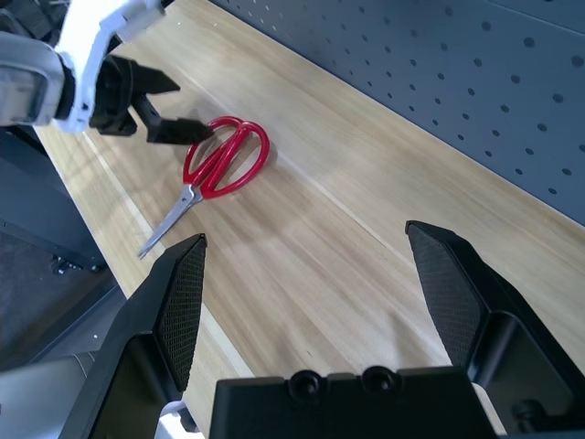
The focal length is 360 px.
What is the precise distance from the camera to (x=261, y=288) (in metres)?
0.313

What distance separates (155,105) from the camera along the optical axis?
0.447 metres

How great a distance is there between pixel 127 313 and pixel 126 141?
402 millimetres

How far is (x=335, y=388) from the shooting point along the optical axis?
6.2cm

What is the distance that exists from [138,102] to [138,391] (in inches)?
12.12

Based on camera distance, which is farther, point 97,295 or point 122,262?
point 97,295

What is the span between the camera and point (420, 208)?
0.993 feet

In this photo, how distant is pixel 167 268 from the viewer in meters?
0.101

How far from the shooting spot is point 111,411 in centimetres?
6.9

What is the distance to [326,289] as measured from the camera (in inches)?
11.77

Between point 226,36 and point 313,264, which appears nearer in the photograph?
point 313,264

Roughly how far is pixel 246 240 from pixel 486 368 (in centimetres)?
26.4

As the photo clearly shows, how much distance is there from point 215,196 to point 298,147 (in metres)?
0.097

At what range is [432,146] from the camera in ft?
1.058

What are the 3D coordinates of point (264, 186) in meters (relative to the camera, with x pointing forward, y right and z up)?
(0.356, -0.023, 0.033)

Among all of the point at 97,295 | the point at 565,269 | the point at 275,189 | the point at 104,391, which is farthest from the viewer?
the point at 97,295

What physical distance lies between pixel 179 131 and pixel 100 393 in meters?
0.308

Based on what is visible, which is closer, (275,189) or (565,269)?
(565,269)

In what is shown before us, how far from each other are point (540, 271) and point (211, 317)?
259 mm

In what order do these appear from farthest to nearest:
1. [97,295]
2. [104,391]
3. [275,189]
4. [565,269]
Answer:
[97,295] → [275,189] → [565,269] → [104,391]

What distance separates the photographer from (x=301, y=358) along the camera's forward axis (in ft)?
0.926

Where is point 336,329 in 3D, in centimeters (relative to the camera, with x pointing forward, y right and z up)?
(28.3, 3.8, -8.7)

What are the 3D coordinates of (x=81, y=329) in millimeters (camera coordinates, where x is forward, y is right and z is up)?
(1002, -580, -309)
